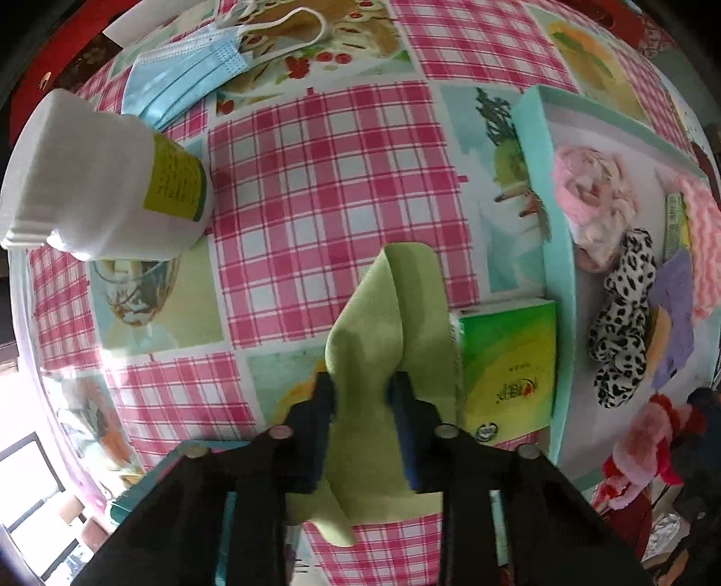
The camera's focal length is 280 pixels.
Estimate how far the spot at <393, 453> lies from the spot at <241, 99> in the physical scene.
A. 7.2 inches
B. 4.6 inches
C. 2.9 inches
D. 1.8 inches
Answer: A. 7.2 inches
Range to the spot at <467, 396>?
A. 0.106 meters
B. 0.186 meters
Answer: A. 0.106 meters
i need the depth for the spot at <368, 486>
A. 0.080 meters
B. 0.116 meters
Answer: B. 0.116 meters
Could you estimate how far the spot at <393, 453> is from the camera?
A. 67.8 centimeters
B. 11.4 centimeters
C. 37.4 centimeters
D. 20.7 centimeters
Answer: B. 11.4 centimeters
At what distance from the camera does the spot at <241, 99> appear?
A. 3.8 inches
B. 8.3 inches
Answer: A. 3.8 inches
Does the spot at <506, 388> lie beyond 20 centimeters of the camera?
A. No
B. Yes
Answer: A. No
